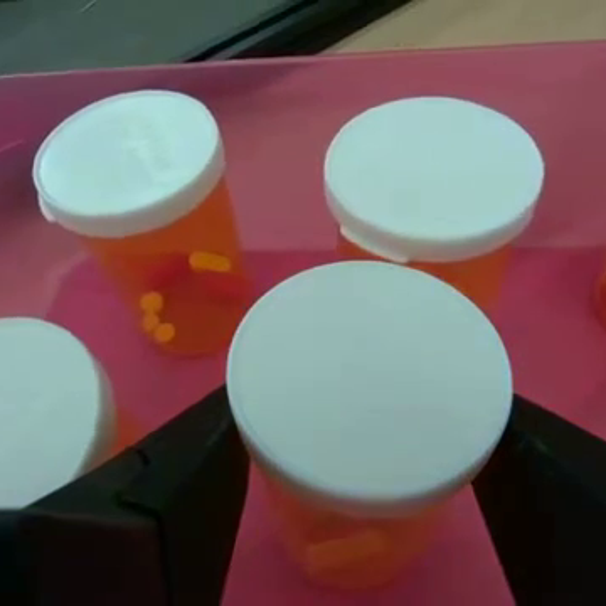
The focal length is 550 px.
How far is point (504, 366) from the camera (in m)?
0.081
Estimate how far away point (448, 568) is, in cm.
12.9
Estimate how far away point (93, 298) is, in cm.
18.7
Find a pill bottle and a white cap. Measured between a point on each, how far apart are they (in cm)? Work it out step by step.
Pill bottle: at (130, 165), depth ≈ 12.6 cm
White cap: at (371, 367), depth ≈ 7.9 cm
Gap across the image ≈ 6.4 cm
Depth gap = 12.6 - 7.9 = 4.7 cm
Total distance = √(gap across the image² + depth gap²) = √(6.4² + 4.7²) = 7.9 cm
